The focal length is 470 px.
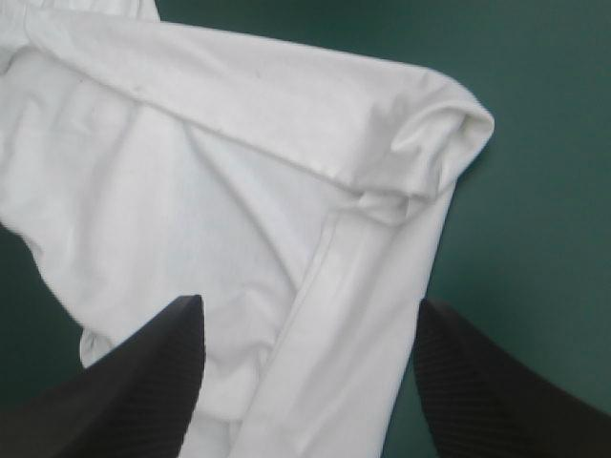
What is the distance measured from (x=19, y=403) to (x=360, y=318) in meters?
0.283

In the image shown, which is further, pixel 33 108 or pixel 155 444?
pixel 33 108

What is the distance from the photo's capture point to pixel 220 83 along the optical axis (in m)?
0.358

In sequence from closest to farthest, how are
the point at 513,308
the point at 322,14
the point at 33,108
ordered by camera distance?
the point at 513,308 → the point at 322,14 → the point at 33,108

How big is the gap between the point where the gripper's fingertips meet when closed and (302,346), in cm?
19.5

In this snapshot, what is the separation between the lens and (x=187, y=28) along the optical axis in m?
0.371

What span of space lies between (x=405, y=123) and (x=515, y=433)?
25.7 centimetres

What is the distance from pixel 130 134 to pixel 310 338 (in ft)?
0.703

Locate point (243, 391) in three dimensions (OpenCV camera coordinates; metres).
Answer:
(-0.041, 0.124, 0.317)

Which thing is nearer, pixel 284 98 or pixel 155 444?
pixel 155 444

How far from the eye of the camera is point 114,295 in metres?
0.356

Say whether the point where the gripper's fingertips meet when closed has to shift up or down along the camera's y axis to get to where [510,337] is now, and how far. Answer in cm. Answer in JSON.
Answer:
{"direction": "down", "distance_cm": 4.2}

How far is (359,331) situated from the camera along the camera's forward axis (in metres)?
0.298

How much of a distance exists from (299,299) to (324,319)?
0.069ft

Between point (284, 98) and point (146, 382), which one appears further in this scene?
point (284, 98)

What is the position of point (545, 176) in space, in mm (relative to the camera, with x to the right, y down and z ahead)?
(139, -17, 275)

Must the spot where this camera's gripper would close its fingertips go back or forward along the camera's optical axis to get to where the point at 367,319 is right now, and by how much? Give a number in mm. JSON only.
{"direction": "forward", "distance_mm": 175}

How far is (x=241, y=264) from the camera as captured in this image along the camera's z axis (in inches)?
13.03

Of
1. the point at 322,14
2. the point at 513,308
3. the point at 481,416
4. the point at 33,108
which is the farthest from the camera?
the point at 33,108

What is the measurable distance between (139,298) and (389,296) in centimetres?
18.4

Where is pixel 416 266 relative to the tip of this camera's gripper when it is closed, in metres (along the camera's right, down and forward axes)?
(0.068, 0.005, 0.170)

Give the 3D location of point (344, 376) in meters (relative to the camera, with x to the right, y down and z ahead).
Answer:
(0.025, 0.106, 0.297)

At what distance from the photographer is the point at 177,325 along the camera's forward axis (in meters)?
0.100

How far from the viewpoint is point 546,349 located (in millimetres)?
263

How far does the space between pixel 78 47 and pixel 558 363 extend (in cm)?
42.3

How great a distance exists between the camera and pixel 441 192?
0.964 ft

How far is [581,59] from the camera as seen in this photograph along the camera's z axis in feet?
0.906
